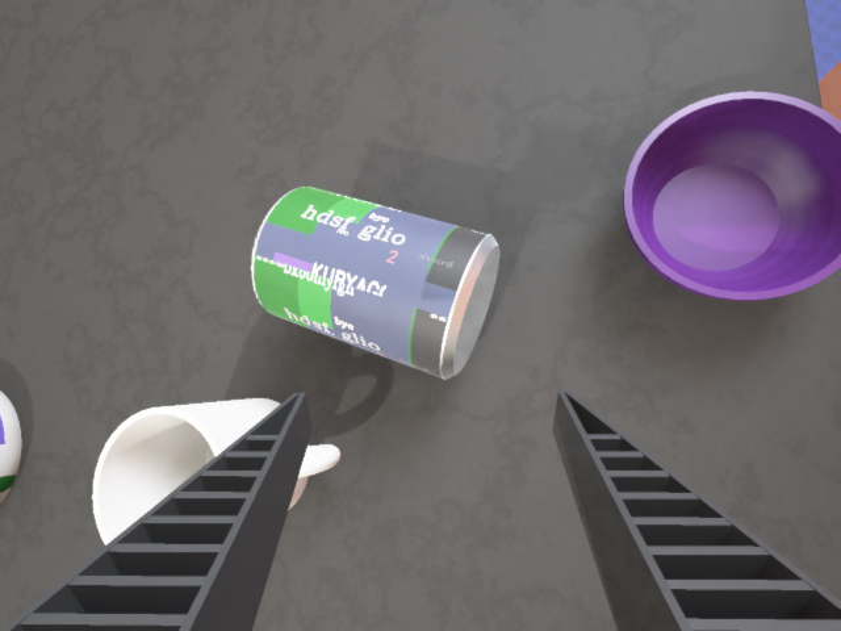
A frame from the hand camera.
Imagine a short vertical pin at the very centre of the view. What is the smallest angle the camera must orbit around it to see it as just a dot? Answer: 16 deg
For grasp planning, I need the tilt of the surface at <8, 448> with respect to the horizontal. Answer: 78 deg
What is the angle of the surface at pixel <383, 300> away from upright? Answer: 71 deg
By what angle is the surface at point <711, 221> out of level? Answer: 0 deg
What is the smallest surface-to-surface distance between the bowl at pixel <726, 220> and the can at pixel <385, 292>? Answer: 0.061 meters
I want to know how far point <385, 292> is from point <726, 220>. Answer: 0.179 meters
